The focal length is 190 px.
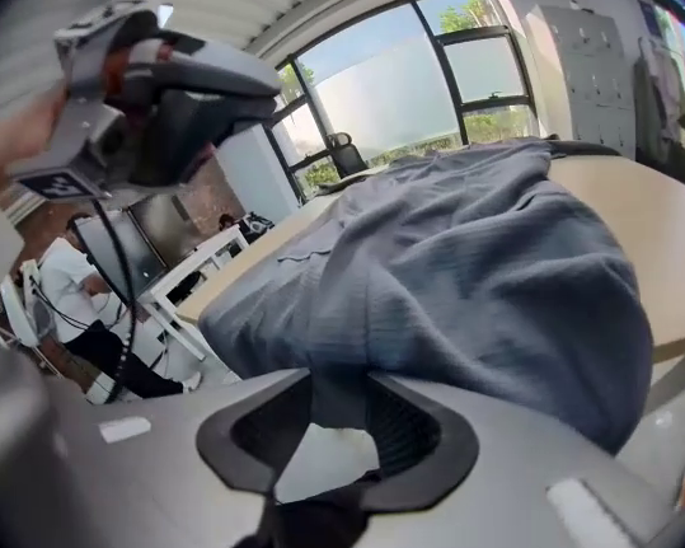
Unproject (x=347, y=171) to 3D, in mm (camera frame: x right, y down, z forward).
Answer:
(48, -971, 1675)

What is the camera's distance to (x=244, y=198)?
3.08 m

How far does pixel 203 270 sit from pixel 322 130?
2.51 m

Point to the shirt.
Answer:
(488, 289)

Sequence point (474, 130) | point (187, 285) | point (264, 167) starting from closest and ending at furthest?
point (474, 130) → point (187, 285) → point (264, 167)

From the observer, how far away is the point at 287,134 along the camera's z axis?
2.44 meters

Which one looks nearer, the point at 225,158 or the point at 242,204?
the point at 225,158

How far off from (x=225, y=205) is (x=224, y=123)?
3590mm

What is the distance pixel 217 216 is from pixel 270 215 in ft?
2.94

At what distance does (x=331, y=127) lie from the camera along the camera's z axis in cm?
222.4

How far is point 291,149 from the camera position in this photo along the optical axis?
8.478 ft

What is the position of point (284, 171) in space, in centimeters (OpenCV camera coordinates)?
(-92.4, -163.6, 275.1)

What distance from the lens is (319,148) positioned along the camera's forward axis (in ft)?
8.03

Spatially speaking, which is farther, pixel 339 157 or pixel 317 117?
pixel 317 117

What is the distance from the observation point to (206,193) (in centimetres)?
262.7

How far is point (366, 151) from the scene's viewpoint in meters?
2.30

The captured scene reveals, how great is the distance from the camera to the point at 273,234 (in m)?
0.46

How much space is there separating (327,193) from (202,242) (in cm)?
107.3
